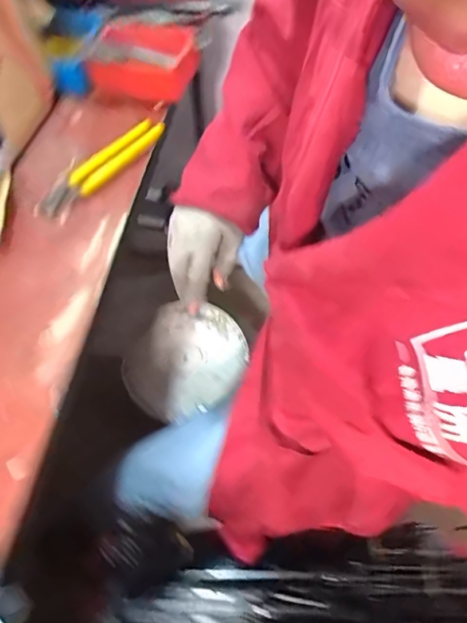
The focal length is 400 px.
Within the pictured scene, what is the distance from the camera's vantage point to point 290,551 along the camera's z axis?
1.813 feet

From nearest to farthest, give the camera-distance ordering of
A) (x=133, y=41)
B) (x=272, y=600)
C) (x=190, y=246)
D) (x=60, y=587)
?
(x=190, y=246)
(x=272, y=600)
(x=133, y=41)
(x=60, y=587)

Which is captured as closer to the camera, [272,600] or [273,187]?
[273,187]

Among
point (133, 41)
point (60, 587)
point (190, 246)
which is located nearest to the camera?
point (190, 246)

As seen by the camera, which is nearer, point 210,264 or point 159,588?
point 210,264

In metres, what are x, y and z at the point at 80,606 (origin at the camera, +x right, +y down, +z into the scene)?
(-0.298, 0.574, 0.777)

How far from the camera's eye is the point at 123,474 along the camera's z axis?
1.803 feet

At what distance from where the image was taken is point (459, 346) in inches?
7.33

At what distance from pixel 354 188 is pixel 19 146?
0.49m

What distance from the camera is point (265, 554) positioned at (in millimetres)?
550

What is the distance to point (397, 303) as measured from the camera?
19.5 cm

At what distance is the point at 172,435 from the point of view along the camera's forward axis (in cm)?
57.1

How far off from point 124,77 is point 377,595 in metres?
0.80

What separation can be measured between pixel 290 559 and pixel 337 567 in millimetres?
63

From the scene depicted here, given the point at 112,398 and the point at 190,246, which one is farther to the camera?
the point at 112,398

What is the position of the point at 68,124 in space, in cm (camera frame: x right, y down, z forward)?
(-24.4, -27.7, 58.9)

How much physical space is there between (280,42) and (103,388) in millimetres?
686

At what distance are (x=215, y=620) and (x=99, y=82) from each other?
75.3 cm

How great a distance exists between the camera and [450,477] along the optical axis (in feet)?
0.71

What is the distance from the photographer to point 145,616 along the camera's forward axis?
0.50 m

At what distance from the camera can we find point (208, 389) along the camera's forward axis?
777 mm

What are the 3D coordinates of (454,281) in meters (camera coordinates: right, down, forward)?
(0.088, -0.012, 0.158)

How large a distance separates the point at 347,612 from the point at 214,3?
38.03 inches
